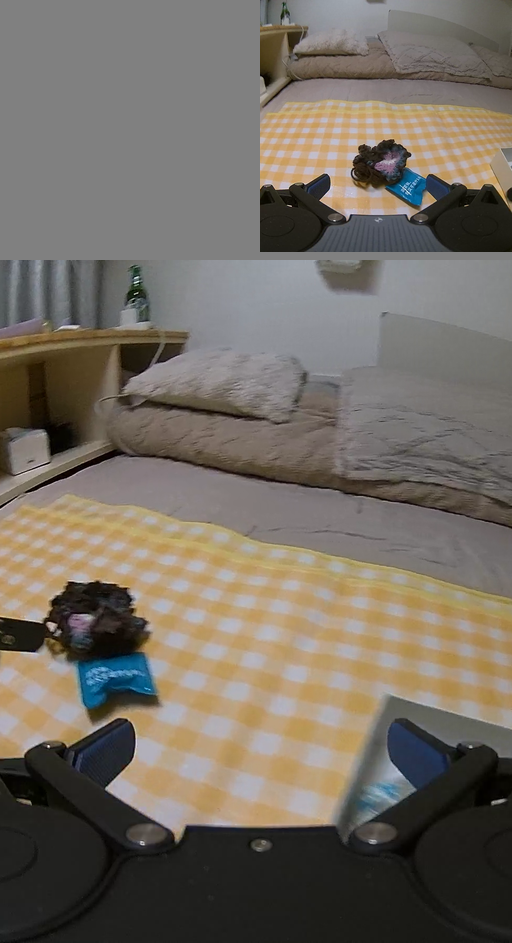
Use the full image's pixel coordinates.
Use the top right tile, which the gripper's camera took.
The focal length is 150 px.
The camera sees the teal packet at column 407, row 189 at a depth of 0.205 m.
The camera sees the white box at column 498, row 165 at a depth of 0.234 m.
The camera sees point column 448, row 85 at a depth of 0.668 m.
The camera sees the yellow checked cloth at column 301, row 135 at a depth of 0.290 m.
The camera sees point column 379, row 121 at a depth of 0.368 m.
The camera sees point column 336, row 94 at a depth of 0.480 m.
